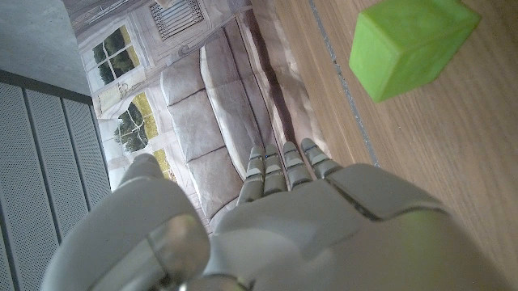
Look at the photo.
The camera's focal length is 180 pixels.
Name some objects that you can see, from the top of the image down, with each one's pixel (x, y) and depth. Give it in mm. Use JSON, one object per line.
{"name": "green block", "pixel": [400, 46], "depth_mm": 132}
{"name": "gray perforated metal panel", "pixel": [93, 172], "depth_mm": 1345}
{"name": "gray perforated metal panel", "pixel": [68, 202], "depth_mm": 1160}

